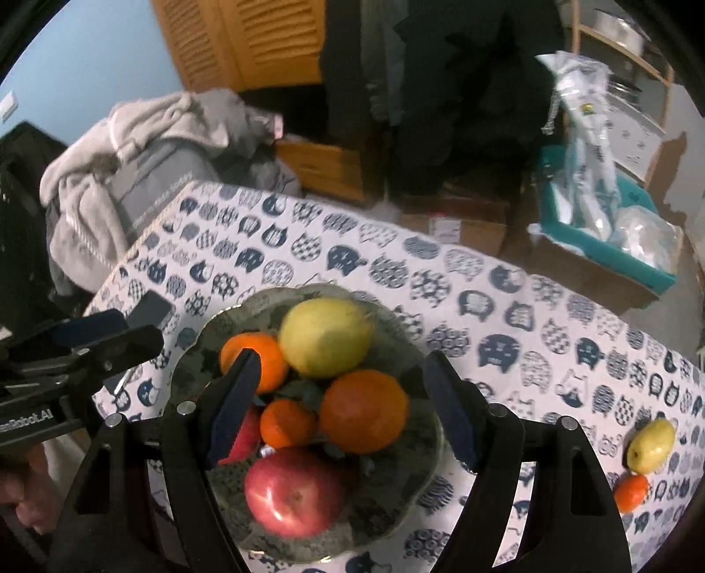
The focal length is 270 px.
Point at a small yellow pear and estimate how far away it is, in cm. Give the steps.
Location: (324, 335)
Endpoints: (278, 338), (371, 338)
Size in the image = 371 - 278 = 93 px
True size ~ 7.6 cm
Depth = focal length * true size / size in the image = 270 * 7.6 / 93 = 22.1 cm
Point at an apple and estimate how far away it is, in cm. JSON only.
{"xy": [294, 492], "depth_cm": 14.2}
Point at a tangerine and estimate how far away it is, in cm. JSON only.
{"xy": [363, 412], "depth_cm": 17.0}
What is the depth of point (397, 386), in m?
0.189
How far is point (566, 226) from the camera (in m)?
0.302
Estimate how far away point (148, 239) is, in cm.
38.7
